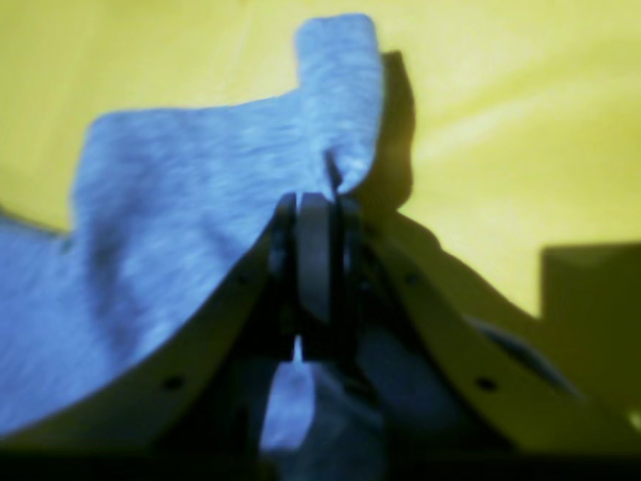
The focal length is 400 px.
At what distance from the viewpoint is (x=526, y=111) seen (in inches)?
4.87

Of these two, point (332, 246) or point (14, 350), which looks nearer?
point (332, 246)

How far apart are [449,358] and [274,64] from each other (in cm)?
13.3

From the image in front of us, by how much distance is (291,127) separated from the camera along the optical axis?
137mm

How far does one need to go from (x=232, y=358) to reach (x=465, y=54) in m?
0.120

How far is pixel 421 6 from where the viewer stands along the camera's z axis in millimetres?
136

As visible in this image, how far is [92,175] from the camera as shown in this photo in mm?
153

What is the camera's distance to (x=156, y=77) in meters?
0.177

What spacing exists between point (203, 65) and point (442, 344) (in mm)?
154

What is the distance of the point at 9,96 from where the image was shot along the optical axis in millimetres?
214

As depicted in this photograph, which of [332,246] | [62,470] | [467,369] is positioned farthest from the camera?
[332,246]

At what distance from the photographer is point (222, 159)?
0.147 metres

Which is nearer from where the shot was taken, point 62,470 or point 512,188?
point 62,470

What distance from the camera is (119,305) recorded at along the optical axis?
0.532 feet

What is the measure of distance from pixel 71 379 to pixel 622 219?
0.214m

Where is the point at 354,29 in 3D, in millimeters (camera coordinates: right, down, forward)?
(10, -60, 113)

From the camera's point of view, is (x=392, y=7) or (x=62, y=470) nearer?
(x=62, y=470)

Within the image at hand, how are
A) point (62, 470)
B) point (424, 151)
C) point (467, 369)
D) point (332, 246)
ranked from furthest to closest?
point (424, 151) → point (332, 246) → point (467, 369) → point (62, 470)

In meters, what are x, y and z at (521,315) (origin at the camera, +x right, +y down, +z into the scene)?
(0.063, 0.023, 0.124)

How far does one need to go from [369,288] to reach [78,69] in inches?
7.57

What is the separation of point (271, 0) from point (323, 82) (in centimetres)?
6.7

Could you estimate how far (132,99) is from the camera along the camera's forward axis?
18.2 centimetres

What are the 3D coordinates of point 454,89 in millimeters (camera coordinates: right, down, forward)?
(44, -50, 132)
